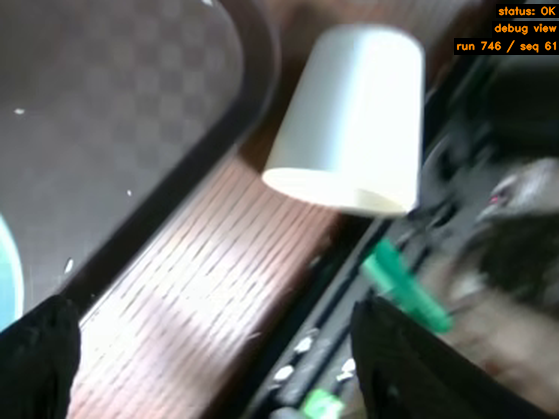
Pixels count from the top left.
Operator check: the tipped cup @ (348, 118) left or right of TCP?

The lateral correction needed for the tipped cup @ (348, 118) is to the right.

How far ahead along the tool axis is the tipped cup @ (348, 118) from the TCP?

Measured along the approach axis, the fingertips are short of the tipped cup @ (348, 118) by 136 mm.

